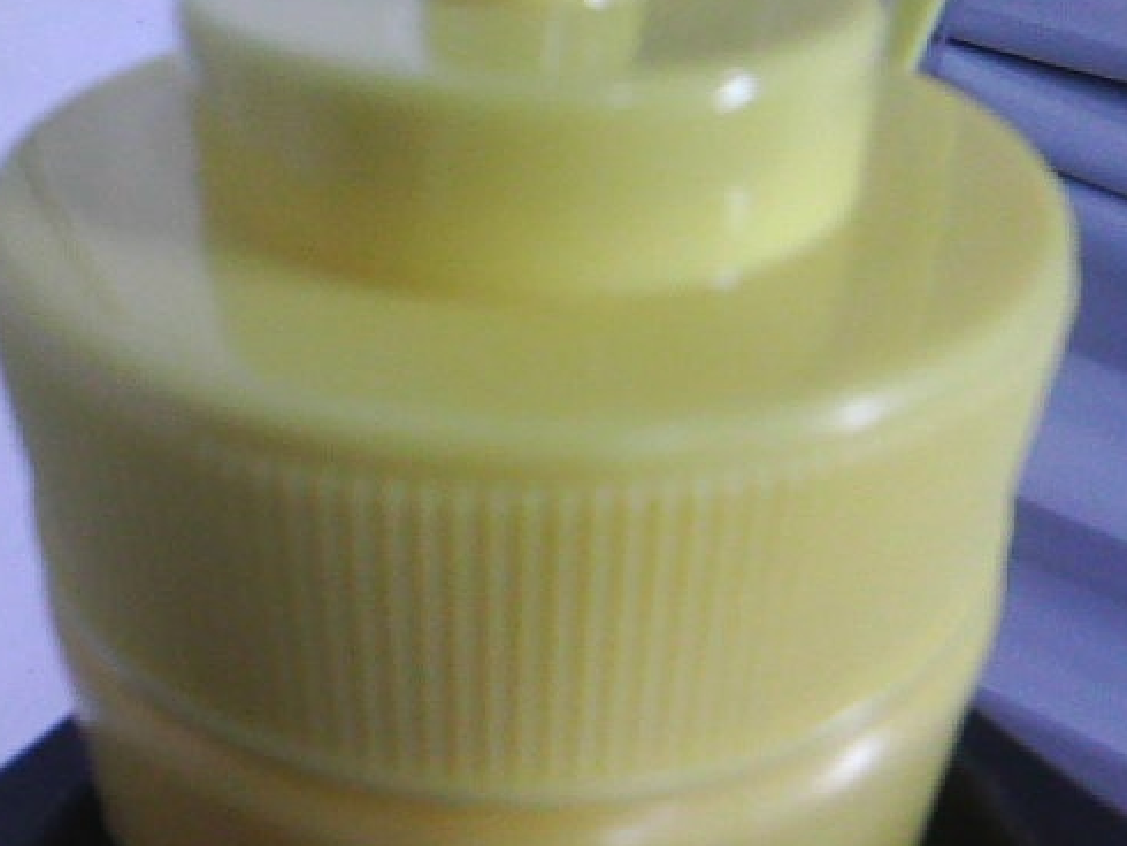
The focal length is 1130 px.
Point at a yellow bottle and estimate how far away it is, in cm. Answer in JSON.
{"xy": [530, 350], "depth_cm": 5.4}
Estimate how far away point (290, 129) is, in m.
0.061
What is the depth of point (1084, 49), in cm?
78.2
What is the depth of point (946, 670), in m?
0.071
